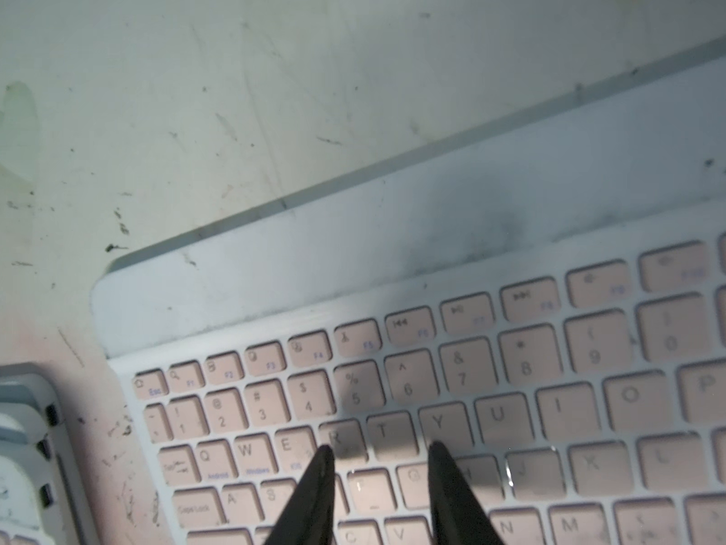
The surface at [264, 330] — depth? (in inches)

Depth: 4.3 inches.

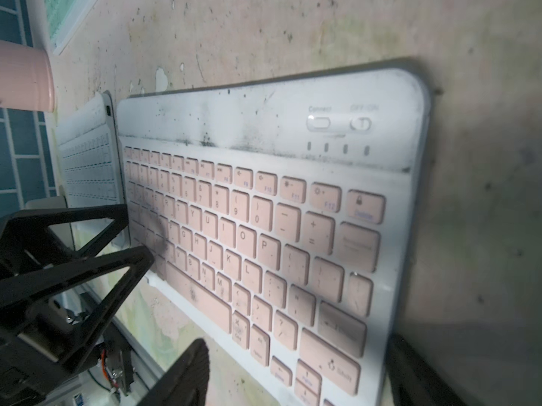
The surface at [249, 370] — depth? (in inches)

Depth: 5.6 inches.

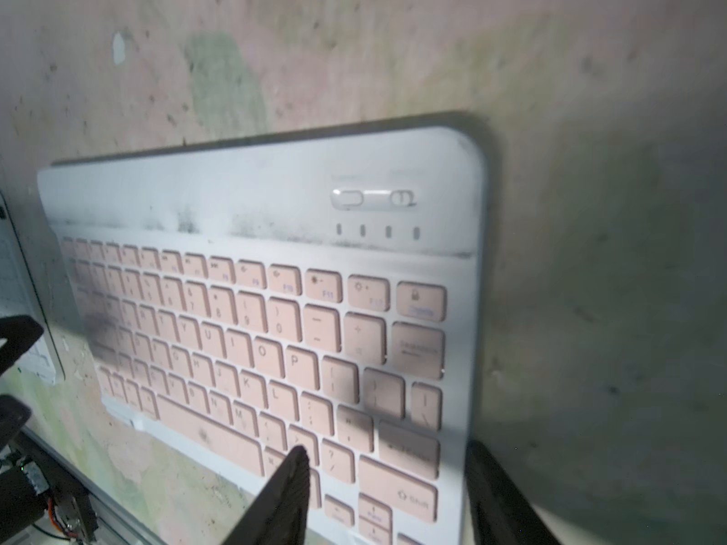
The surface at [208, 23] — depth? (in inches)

Depth: 4.2 inches.

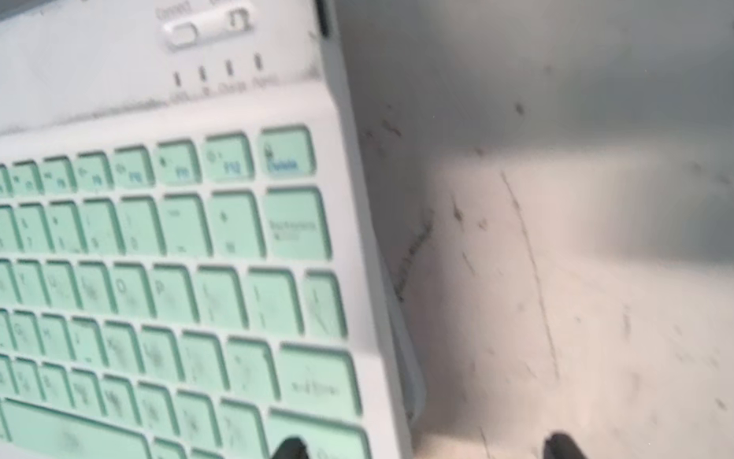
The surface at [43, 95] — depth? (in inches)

Depth: 5.8 inches.

